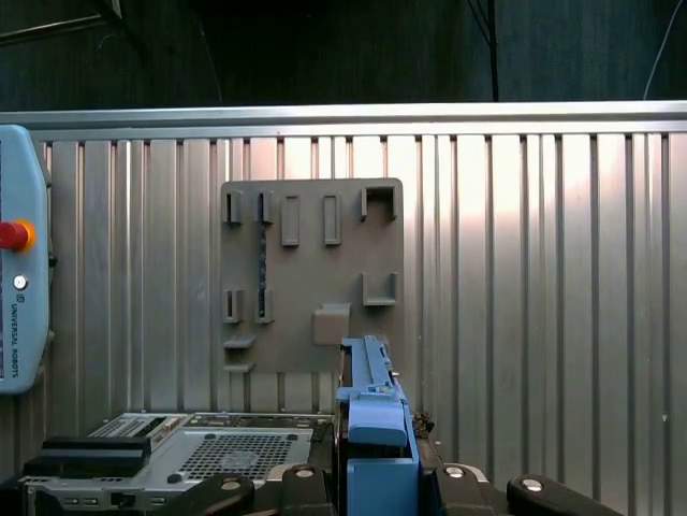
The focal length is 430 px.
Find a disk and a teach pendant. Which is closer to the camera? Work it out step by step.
Disk: pixel (376, 413), depth ≈ 13.3 cm
Teach pendant: pixel (16, 270), depth ≈ 45.3 cm
Compare the depths: 13.3 < 45.3
Answer: disk
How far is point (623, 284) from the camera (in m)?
0.476
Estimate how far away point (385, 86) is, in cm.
127.0
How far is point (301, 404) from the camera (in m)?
0.484
